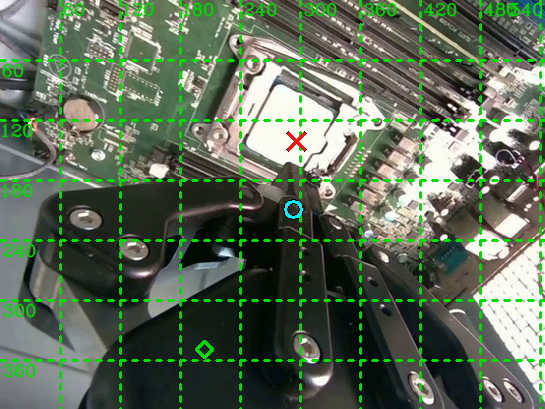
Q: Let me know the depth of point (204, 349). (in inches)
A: From where the picture was taken, point (204, 349) is about 2.5 inches away.
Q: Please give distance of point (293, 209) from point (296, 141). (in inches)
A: The distance of point (293, 209) from point (296, 141) is about 3.7 inches.
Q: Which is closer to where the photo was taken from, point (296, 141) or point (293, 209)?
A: Between point (296, 141) and point (293, 209), the one that comes first in depth is point (293, 209).
